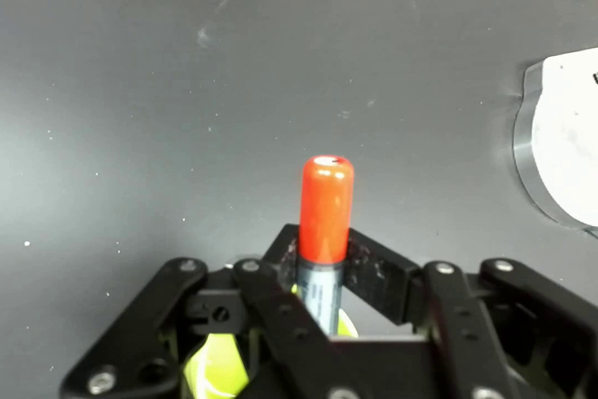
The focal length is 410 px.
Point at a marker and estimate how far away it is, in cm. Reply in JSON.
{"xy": [326, 216], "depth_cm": 14.2}
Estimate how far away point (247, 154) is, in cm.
30.7
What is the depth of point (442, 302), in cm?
9.9
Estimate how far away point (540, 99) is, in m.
0.37
